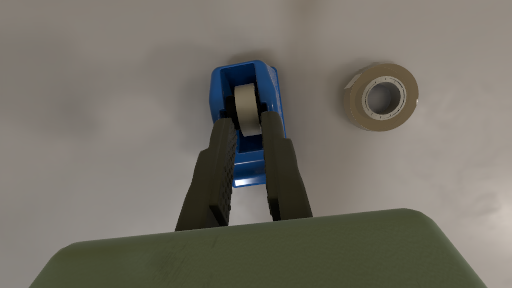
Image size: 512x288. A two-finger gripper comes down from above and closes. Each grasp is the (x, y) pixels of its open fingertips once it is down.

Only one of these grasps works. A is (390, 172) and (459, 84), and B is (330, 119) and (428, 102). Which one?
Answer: B

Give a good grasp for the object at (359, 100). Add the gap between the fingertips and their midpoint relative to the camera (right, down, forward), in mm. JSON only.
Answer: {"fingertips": [[377, 52], [377, 142]], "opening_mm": 74, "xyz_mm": [102, -37, 160]}

